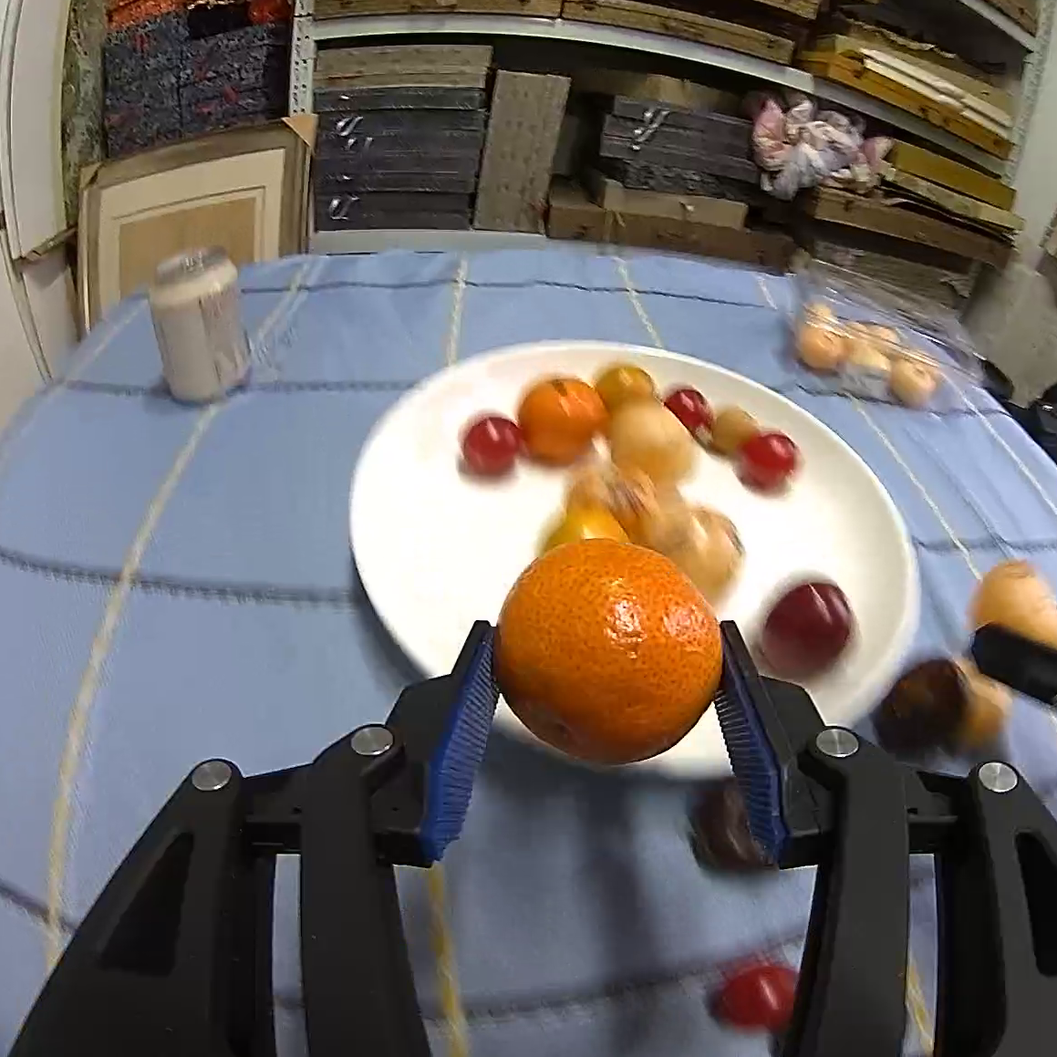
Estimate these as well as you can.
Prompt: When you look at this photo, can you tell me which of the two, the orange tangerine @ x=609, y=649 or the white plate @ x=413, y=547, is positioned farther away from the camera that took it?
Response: The white plate.

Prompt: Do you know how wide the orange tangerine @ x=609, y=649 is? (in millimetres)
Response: 47 mm.

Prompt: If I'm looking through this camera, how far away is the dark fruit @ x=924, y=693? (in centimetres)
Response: 19.3 cm.

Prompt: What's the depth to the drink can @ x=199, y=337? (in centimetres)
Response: 26.7 cm.

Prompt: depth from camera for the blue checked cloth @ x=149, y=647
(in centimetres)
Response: 17.2 cm.

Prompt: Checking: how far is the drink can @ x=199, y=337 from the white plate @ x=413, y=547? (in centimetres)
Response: 21.1 cm.

